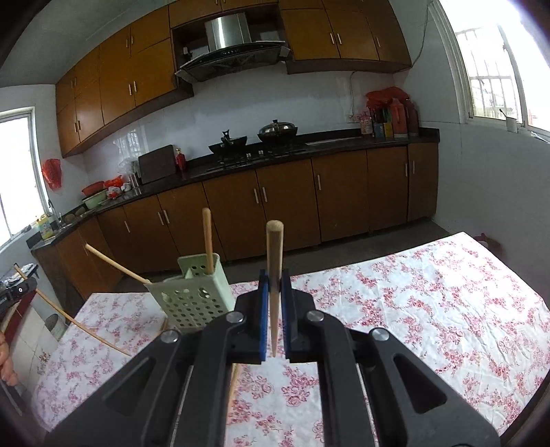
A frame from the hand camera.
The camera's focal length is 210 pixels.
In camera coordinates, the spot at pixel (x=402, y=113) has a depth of five feet.
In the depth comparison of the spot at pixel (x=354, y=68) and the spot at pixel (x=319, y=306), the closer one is the spot at pixel (x=319, y=306).
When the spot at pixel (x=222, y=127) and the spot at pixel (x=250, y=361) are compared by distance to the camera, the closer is the spot at pixel (x=250, y=361).
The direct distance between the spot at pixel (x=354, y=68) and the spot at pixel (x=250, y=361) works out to seven feet.
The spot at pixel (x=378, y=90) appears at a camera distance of five feet.
